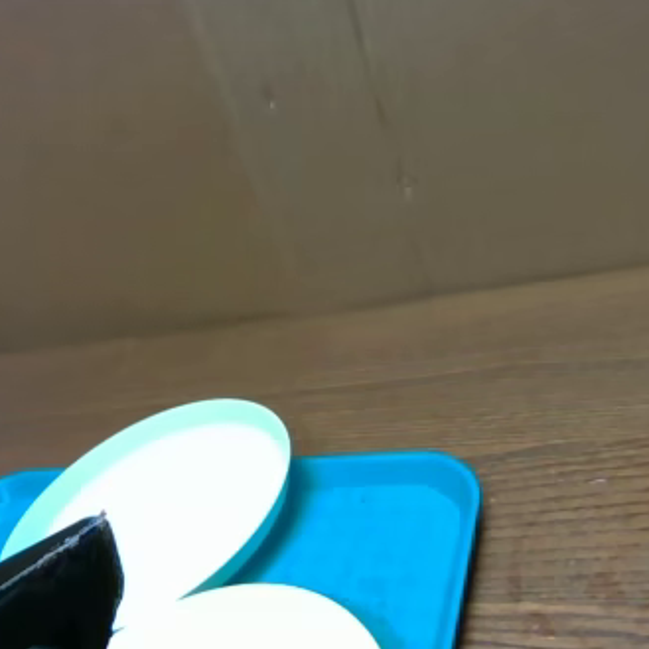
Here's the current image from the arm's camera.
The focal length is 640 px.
(1) to reach the tray at x=373, y=535 do the jaws go right?
a: No
b: Yes
Solution: a
(2) How far into the scene is the tray at x=373, y=535, counting from the camera?
a: 5.6 inches
b: 9.0 inches
c: 14.4 inches
Solution: c
